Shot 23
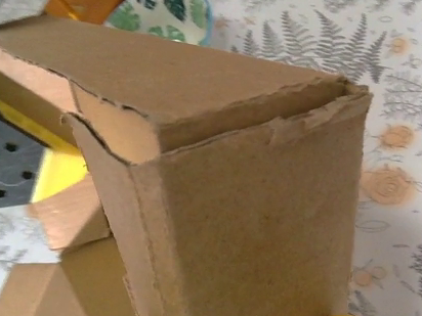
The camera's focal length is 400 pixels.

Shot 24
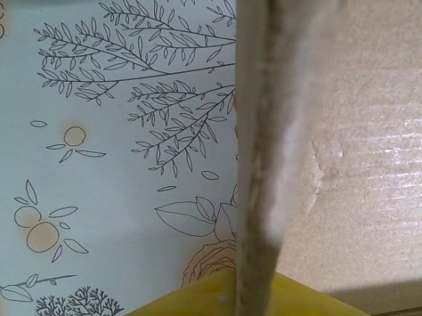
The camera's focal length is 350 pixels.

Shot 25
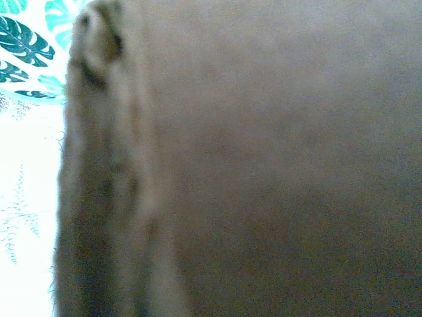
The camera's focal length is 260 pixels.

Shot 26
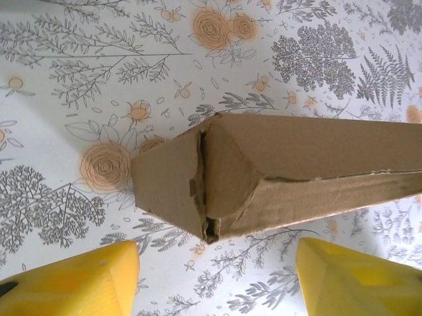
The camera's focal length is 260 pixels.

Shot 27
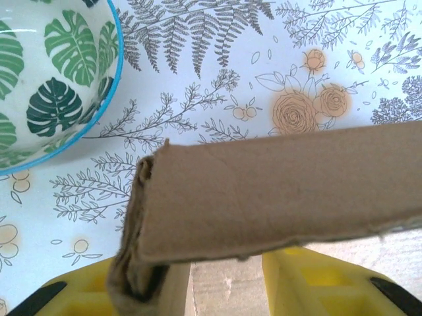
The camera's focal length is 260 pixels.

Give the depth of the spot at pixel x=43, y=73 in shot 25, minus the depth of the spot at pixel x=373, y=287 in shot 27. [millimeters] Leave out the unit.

97

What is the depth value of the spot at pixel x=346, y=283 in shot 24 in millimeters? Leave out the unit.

143

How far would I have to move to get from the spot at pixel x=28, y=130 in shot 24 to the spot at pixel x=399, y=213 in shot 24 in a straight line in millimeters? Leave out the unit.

158

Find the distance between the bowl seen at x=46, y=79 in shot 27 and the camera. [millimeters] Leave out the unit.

158

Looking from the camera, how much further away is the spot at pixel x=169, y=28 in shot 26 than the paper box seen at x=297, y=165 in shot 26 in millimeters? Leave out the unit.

169

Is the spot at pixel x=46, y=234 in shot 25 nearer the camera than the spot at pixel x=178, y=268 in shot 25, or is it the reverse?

spot at pixel x=178, y=268 in shot 25

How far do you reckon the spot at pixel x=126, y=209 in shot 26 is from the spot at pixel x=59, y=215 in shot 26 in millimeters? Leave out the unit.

49

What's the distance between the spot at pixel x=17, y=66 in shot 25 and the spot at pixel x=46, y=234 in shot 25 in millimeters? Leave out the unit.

101

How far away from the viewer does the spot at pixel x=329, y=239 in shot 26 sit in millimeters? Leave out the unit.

310

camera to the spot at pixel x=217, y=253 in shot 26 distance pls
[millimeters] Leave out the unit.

246

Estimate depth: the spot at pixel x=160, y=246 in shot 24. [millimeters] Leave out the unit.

147

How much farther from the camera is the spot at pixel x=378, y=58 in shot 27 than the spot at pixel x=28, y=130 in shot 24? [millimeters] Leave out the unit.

94

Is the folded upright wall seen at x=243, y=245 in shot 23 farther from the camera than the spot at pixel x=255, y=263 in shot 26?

no

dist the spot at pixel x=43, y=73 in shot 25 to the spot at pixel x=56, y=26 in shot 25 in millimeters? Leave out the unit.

36

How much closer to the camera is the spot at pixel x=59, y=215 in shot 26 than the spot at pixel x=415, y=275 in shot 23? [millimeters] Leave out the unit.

55

